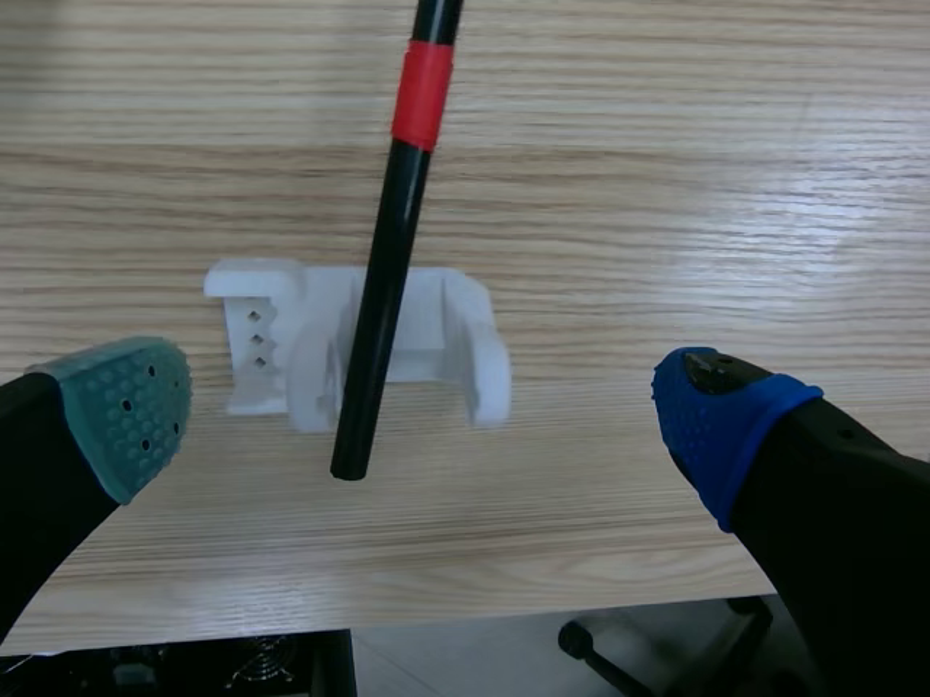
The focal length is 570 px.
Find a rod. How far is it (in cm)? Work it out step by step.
Position in the image: (381, 291)
Endpoints: (374, 234), (413, 242)
Span in pixels = √((413 − 374)² + (242 − 234)²) = 40 px
Real span ≈ 1.1 cm
Depth = focal length × real span / span in pixels = 570 × 1.1 / 40 = 15.7 cm
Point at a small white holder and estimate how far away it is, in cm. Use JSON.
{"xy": [458, 341], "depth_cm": 17.3}
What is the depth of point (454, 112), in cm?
17.6
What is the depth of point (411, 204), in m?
0.155
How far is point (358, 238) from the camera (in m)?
0.188
